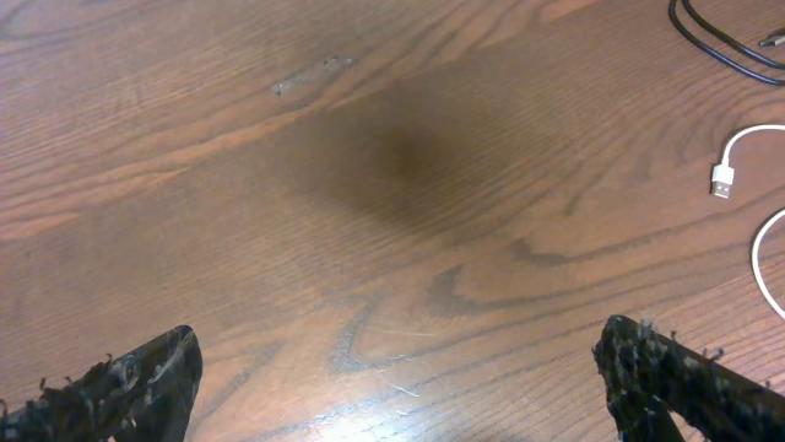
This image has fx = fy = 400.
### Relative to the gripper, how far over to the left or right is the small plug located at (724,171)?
right: 27.8 centimetres

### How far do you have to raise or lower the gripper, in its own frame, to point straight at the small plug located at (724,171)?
down: 2.9 centimetres

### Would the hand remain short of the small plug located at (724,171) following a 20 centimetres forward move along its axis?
yes

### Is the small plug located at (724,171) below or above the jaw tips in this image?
above

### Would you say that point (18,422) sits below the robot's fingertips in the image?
yes

